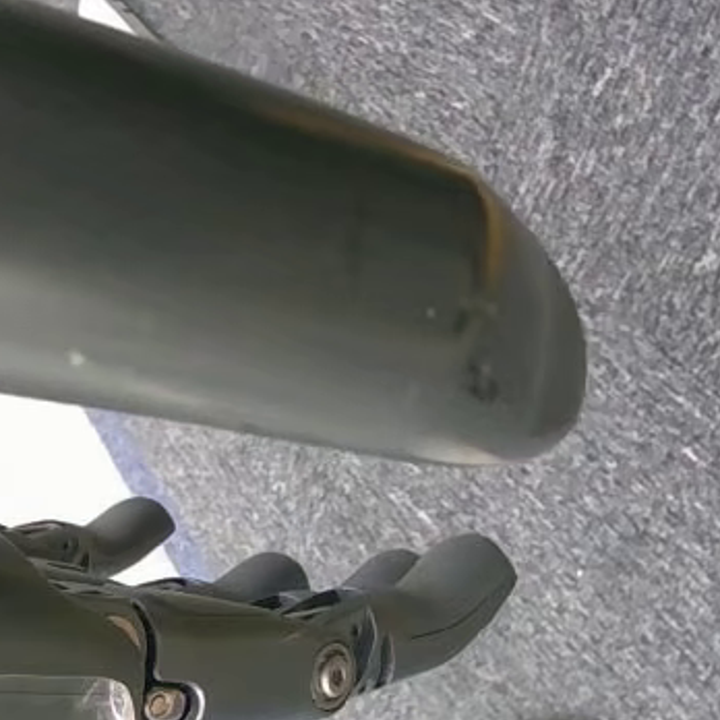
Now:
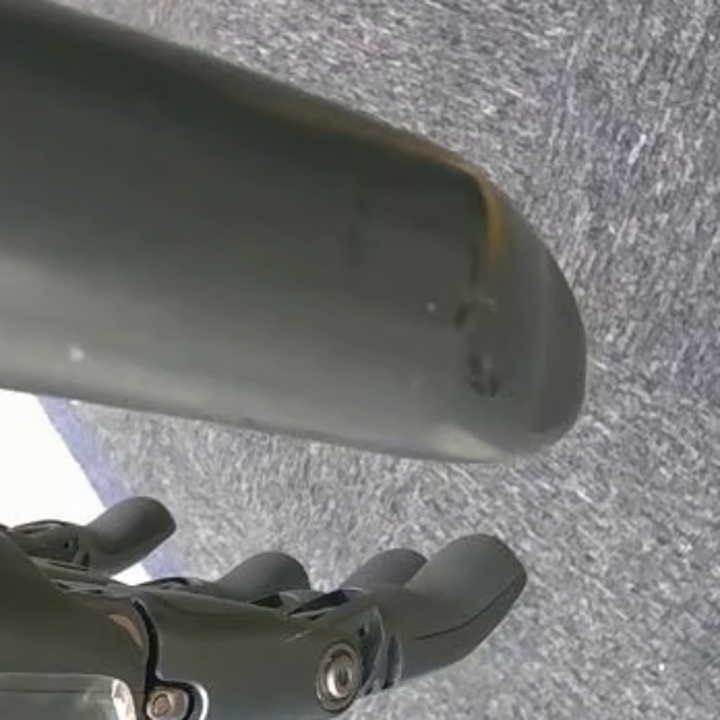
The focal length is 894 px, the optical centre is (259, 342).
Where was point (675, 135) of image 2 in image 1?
[638, 71]
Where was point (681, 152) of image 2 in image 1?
[642, 87]
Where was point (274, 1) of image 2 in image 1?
out of view
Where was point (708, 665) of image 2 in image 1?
[620, 572]
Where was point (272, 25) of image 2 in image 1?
out of view
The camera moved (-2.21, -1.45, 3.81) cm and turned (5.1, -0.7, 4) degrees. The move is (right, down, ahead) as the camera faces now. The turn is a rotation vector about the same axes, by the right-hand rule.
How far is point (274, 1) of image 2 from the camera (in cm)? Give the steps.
Match in image 1: out of view, so can't triangulate
Depth ≈ 99.8 cm
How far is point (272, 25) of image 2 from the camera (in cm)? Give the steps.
Match in image 1: out of view, so can't triangulate
Depth ≈ 101.0 cm
